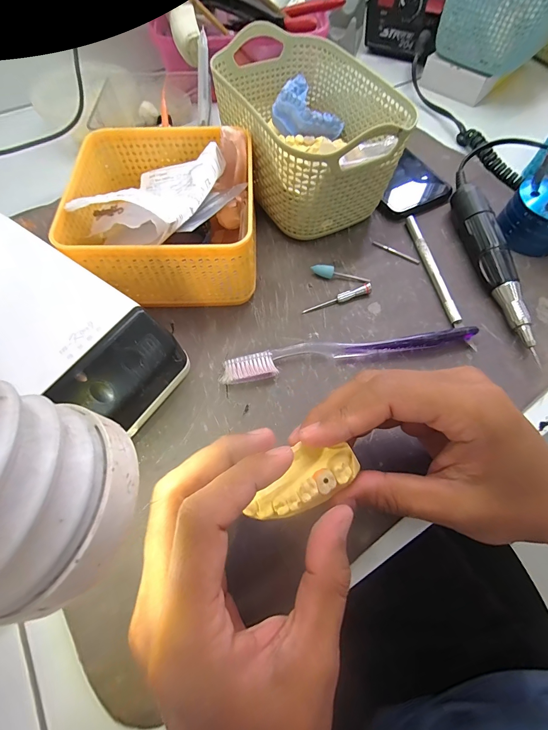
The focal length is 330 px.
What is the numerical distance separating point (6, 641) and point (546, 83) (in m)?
0.77

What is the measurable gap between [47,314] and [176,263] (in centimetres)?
8.1

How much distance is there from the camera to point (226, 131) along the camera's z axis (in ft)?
0.79

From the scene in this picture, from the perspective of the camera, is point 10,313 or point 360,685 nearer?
point 10,313

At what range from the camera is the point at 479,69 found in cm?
37.2

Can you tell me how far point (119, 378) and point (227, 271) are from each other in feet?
0.33

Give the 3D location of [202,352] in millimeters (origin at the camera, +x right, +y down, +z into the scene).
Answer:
(-53, -9, 245)

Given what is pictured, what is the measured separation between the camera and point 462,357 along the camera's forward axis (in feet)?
0.81

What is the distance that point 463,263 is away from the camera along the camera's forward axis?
0.933 feet

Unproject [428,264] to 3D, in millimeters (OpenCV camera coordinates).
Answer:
(132, -86, 279)

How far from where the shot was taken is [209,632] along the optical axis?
0.338 ft

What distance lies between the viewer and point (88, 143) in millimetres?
255

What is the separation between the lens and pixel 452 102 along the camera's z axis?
408mm

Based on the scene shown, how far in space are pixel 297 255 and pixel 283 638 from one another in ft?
0.85

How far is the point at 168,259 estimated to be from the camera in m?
0.21

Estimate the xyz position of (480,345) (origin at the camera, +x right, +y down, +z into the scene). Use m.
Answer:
(0.158, -0.015, 0.250)

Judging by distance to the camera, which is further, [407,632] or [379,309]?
[407,632]

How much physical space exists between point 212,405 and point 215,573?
0.415 ft

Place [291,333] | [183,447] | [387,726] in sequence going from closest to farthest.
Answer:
[183,447] → [291,333] → [387,726]

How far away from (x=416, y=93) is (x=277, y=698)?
0.56 metres

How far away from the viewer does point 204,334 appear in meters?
0.25

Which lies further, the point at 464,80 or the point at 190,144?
the point at 464,80

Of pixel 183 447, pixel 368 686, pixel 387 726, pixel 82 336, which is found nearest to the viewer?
pixel 82 336
